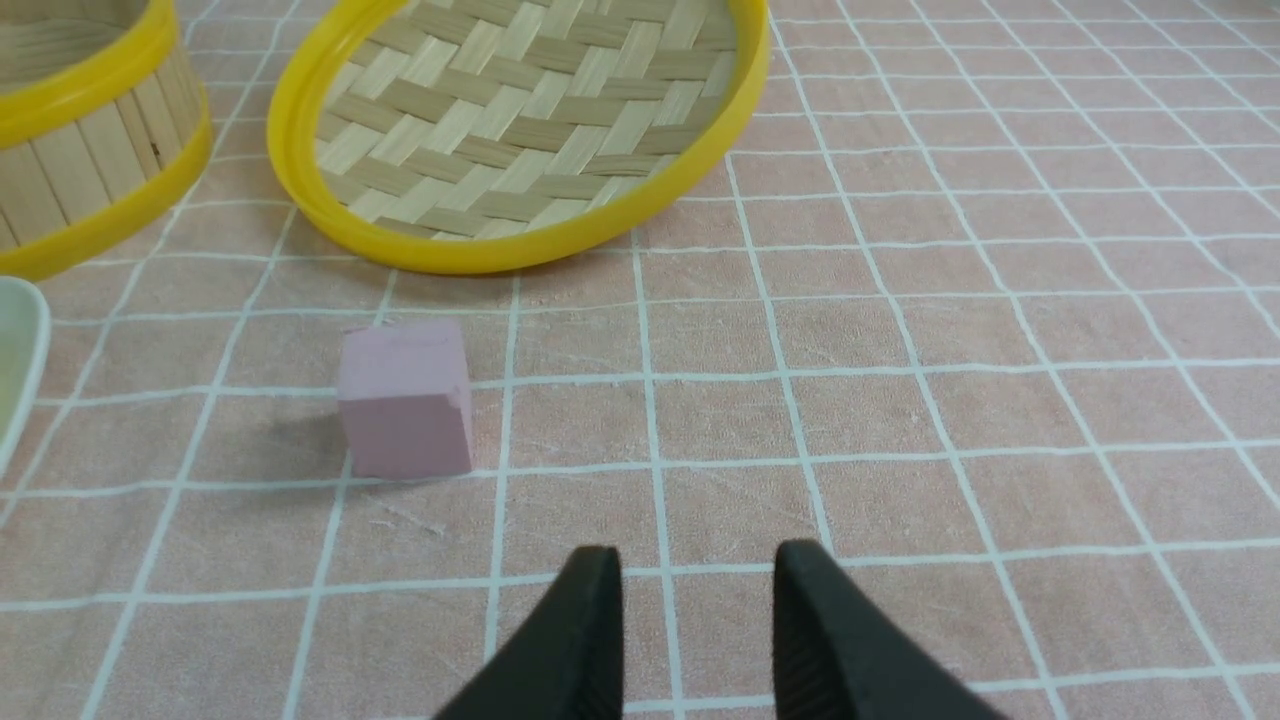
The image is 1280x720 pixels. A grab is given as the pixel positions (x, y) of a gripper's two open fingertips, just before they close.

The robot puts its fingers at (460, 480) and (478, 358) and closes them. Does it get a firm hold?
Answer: Yes

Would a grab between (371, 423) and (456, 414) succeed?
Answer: No

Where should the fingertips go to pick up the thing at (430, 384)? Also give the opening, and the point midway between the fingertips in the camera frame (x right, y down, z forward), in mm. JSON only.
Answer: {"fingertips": [[320, 427], [505, 410]], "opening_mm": 57, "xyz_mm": [-77, 14, 287]}

